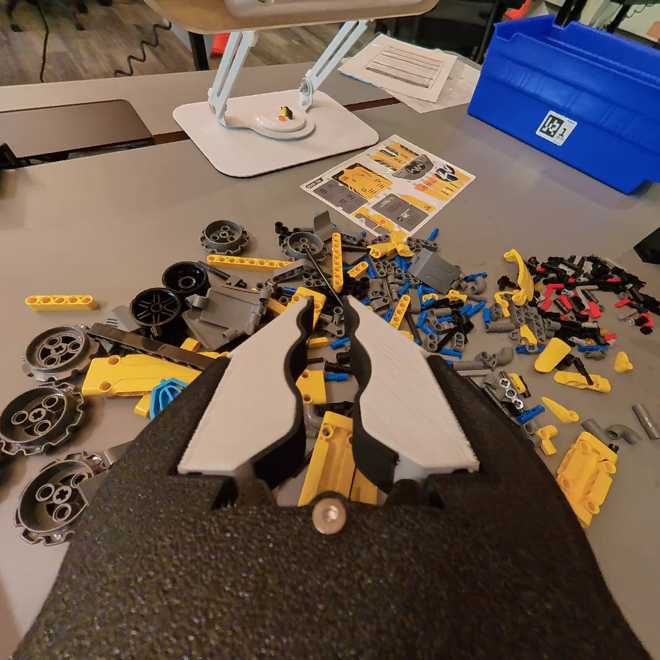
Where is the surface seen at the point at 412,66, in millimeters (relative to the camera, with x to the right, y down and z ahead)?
(158, -505, 560)

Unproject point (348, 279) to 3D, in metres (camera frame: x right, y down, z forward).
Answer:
(0.015, -0.042, 0.243)

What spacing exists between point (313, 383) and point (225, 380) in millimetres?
110

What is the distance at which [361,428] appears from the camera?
0.072m

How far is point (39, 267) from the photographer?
0.222m

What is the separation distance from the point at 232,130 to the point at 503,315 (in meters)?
0.365

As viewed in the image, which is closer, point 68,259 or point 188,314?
point 188,314

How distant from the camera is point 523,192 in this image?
37.0 cm

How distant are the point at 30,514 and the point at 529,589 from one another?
0.662 ft

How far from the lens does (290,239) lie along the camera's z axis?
0.253 meters

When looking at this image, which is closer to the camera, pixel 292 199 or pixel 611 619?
pixel 611 619

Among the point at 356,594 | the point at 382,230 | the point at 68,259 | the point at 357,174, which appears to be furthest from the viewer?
the point at 357,174

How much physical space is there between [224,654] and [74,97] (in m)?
0.535

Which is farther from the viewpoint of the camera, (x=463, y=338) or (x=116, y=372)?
(x=463, y=338)

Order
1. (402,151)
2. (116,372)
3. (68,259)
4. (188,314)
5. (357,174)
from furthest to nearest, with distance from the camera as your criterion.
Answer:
(402,151), (357,174), (68,259), (188,314), (116,372)

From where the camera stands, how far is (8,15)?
82.74 inches

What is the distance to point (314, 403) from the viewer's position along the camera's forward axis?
0.187 metres

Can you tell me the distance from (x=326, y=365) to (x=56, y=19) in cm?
373.5

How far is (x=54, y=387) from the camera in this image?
0.164 metres

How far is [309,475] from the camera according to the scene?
0.529ft

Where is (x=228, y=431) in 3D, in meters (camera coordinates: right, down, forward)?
(-0.025, 0.025, 0.071)

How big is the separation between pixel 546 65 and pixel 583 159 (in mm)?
132

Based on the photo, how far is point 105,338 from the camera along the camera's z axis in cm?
17.4
